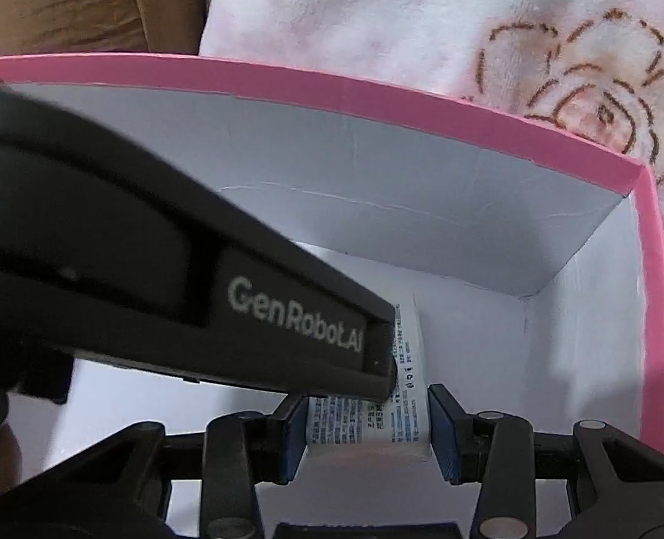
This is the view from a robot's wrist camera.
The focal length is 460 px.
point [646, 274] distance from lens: 12cm
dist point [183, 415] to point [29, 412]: 9cm
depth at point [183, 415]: 21cm
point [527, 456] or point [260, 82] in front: Point [527, 456]
